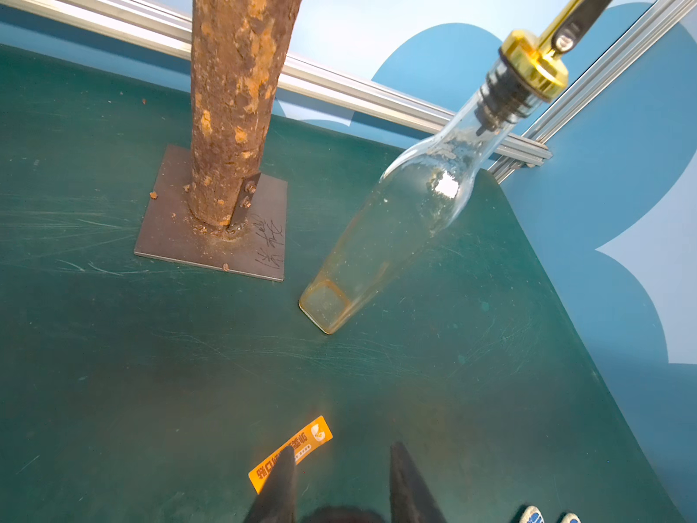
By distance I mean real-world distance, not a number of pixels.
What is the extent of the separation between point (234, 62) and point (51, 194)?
0.217 metres

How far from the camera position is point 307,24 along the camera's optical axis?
15.71 inches

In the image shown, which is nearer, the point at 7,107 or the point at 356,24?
the point at 7,107

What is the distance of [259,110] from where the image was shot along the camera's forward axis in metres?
0.215

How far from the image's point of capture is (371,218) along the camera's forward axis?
0.661 ft

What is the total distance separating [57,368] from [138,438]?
76 millimetres

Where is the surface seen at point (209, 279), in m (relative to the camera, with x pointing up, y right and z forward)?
(-0.017, -0.137, 0.285)

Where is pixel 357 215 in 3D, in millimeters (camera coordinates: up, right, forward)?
(29, 6, 211)

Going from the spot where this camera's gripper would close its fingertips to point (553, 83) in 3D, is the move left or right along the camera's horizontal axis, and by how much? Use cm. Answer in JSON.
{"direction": "right", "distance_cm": 9.1}

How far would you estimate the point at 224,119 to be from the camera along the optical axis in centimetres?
21.3

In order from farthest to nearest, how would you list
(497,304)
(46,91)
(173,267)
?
1. (497,304)
2. (46,91)
3. (173,267)

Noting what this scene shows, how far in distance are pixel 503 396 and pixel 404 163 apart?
352 mm

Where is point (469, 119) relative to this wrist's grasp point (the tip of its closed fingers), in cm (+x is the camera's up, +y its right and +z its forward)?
(12.6, 6.5, 6.9)

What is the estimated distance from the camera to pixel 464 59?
0.496 meters

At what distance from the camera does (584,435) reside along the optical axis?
423mm

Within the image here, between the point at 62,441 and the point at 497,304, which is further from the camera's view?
the point at 497,304

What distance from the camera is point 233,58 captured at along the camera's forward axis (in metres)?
0.182

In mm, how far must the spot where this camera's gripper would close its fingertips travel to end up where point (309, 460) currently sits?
193

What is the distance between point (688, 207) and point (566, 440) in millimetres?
386

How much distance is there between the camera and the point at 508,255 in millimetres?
556

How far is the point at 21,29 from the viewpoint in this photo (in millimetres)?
315

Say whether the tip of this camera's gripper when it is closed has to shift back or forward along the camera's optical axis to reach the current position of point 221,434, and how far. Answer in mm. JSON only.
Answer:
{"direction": "forward", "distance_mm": 137}

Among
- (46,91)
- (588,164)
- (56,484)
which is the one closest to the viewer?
(56,484)

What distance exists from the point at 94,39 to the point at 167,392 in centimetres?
37.3

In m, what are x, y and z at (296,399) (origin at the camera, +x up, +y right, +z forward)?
(-0.122, -0.049, 0.267)

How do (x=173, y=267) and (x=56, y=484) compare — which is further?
(x=173, y=267)

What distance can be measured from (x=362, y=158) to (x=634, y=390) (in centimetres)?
59.8
